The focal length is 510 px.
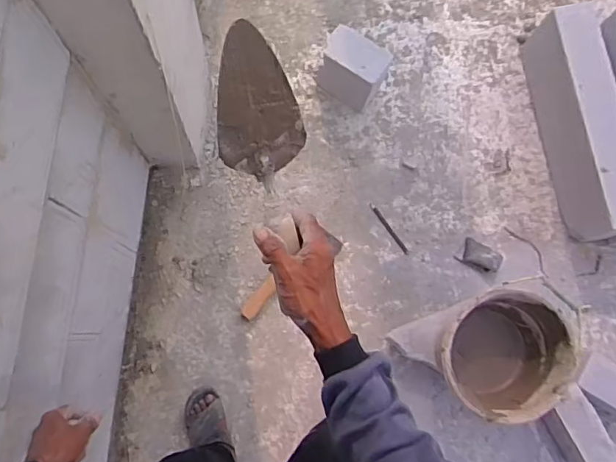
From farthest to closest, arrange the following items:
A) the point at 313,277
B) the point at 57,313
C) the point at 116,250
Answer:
the point at 116,250 → the point at 57,313 → the point at 313,277

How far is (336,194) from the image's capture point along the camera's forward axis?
1.56 metres

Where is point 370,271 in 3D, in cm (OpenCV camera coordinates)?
(17.2, 11.7, 153.1)

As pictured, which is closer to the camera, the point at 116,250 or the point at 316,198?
the point at 116,250

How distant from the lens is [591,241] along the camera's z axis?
1.57 m

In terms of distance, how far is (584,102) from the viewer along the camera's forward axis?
154.3 cm

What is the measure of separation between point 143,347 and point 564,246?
124.1cm

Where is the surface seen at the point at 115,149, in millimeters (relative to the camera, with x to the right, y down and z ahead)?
(-455, -191, 1145)

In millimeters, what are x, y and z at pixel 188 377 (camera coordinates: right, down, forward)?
(-348, 422, 1425)

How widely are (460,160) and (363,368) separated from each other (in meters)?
1.23

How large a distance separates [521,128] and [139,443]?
4.793 ft

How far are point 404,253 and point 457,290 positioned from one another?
6.88 inches

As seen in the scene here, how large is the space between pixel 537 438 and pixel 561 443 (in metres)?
0.06

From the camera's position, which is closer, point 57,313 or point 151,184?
point 57,313

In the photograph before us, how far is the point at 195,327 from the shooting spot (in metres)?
1.45

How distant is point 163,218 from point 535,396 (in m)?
1.05

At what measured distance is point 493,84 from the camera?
1.68 meters

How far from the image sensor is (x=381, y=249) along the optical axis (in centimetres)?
153.8

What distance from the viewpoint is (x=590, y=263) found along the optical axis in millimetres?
1599

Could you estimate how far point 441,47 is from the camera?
66.77 inches

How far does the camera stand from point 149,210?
148.1 cm

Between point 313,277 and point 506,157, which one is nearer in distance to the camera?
point 313,277

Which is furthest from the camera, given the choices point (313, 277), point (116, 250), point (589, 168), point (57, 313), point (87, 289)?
point (589, 168)
